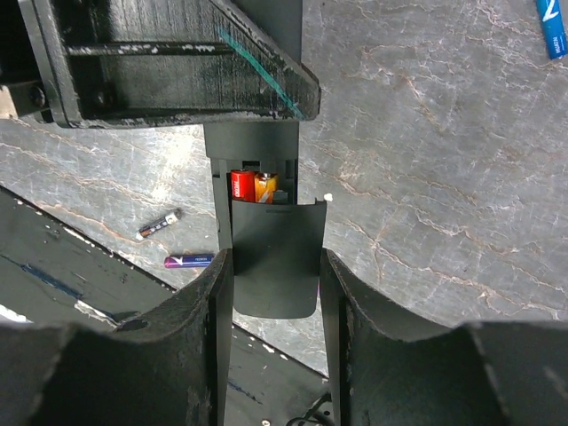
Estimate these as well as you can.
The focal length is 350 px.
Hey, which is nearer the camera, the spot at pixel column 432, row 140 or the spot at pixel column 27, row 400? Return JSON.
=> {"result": "spot at pixel column 27, row 400"}
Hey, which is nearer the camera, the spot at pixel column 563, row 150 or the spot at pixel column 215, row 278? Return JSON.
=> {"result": "spot at pixel column 215, row 278"}
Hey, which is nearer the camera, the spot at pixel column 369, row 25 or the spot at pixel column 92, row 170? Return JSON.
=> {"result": "spot at pixel column 369, row 25"}
